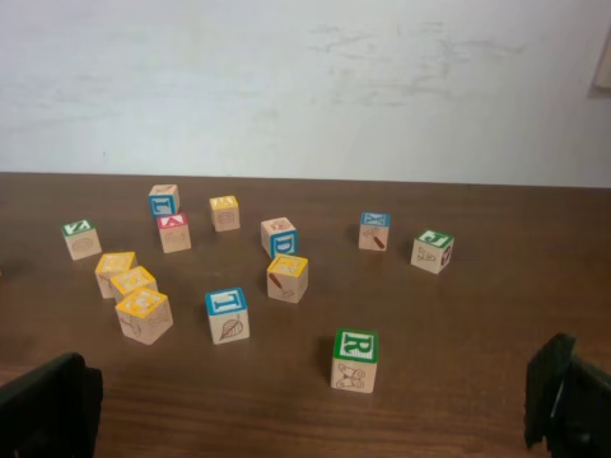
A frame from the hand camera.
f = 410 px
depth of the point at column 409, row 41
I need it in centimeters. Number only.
55
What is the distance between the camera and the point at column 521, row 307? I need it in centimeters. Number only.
39
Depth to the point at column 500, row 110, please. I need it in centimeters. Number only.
59
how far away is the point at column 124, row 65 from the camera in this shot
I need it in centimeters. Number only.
57
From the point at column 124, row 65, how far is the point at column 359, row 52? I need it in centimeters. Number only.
33
